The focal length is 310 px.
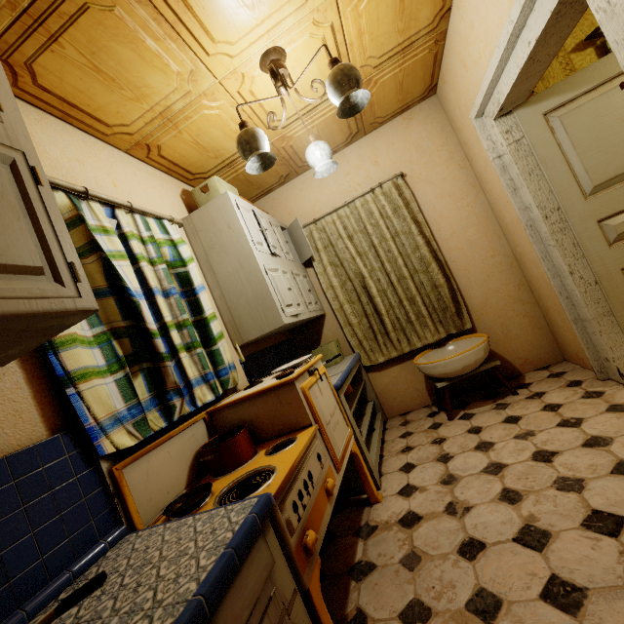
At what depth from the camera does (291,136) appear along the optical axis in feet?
9.30

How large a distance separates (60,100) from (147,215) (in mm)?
688

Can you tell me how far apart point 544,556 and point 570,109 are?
8.84ft

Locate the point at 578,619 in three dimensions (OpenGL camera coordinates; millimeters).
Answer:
(885, -1021, -1035)

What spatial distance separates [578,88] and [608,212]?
88 centimetres

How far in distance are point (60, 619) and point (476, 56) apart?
11.3 ft

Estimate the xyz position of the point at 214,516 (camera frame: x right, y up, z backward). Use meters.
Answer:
(-0.32, -0.66, -1.00)

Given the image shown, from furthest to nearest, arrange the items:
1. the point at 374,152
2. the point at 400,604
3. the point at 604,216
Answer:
1. the point at 374,152
2. the point at 604,216
3. the point at 400,604

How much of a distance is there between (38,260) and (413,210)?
3.05 meters

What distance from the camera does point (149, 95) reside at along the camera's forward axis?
1883 millimetres

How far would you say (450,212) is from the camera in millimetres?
3186

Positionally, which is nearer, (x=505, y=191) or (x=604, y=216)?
(x=604, y=216)

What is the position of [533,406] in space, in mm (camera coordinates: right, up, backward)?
(1730, -734, -2434)

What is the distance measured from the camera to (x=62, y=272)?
0.88 m

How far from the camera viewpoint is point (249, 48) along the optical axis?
1.87 m

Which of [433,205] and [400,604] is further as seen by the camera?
[433,205]

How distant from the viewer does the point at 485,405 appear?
2.80 meters

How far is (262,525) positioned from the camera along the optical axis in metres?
0.91

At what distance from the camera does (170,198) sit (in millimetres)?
2512

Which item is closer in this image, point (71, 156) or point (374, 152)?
point (71, 156)

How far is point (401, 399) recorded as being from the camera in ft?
11.3

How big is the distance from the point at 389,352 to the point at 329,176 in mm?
2058

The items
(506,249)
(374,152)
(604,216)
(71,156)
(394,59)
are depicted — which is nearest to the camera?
(71,156)
